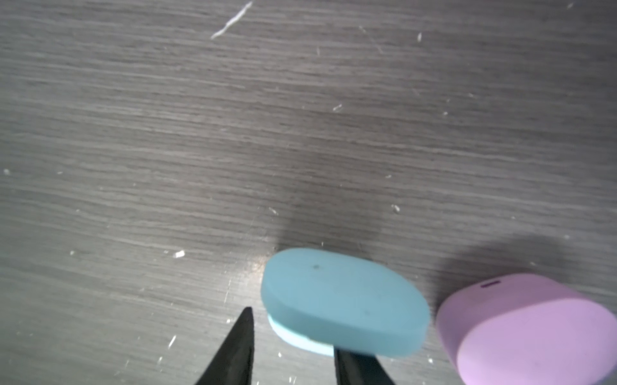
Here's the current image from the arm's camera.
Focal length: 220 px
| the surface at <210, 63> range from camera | 102 millimetres. |
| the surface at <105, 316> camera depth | 137 millimetres. |
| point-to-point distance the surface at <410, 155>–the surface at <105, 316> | 200 millimetres. |
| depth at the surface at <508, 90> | 90 millimetres. |
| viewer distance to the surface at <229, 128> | 107 millimetres. |
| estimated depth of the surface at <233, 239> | 117 millimetres. |
